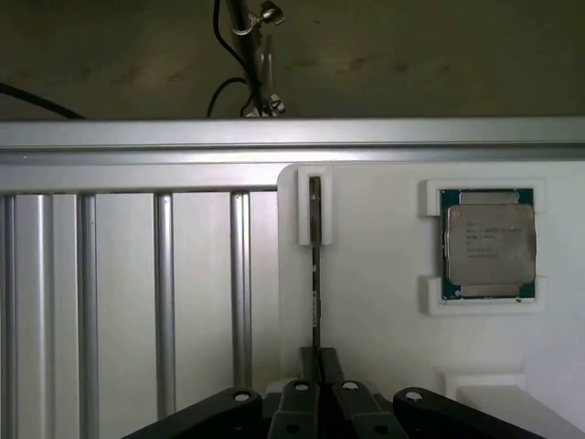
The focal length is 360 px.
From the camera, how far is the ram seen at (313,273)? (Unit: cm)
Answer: about 17.6 centimetres
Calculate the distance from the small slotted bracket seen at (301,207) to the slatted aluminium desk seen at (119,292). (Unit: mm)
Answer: about 106 millimetres
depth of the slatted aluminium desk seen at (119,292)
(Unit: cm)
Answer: about 18.4 centimetres
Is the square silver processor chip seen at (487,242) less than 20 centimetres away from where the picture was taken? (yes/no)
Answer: yes
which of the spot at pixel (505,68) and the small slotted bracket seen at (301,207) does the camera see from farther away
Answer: the spot at pixel (505,68)
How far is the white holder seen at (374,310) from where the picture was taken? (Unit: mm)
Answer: about 178 millimetres
